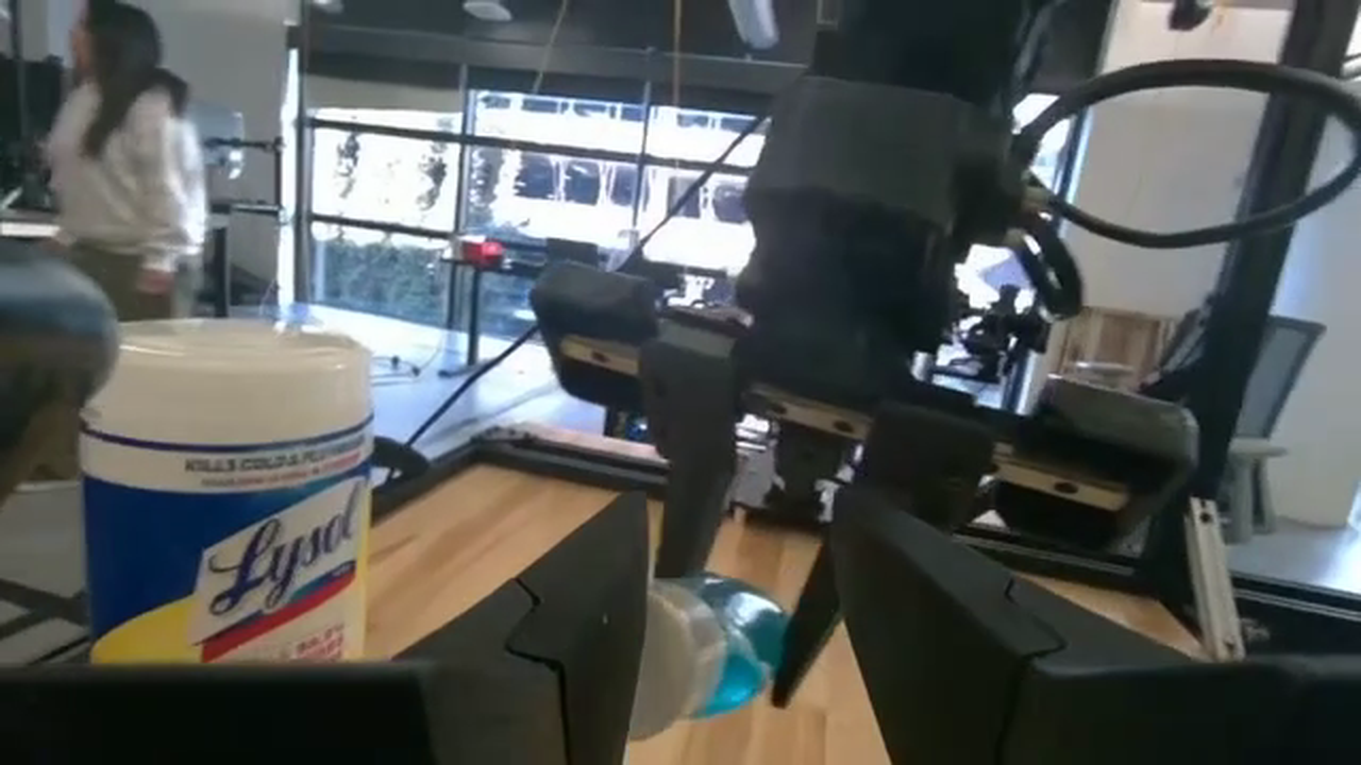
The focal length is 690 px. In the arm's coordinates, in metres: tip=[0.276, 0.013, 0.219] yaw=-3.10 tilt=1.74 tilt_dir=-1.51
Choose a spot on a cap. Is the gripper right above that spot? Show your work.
Cap: pixel (664, 651)
Going straight down, the gripper lands at: (720, 664)
Gap right in the picture ≈ -0.009 m
Gap up in the picture ≈ -0.010 m
Picture right, in the arm's axes = (cos(yaw), sin(yaw)) = (cos(-3.10), sin(-3.10)) = (-0.999, -0.042)
Picture up, in the arm's axes = (-sin(yaw), cos(yaw)) = (0.042, -0.999)
Move = gap right × picture right + gap up × picture up = -0.009 × (-0.999, -0.042) + (-0.010) × (0.042, -0.999) = (0.009, 0.010) m
Goal = tip + move = (0.276, 0.013) + (0.009, 0.010) = (0.285, 0.023) m
Length of the move = √(0.009² + 0.010²) = 0.013 m
Lined up (within 0.02 m)? 0.013 < 0.02, so yes
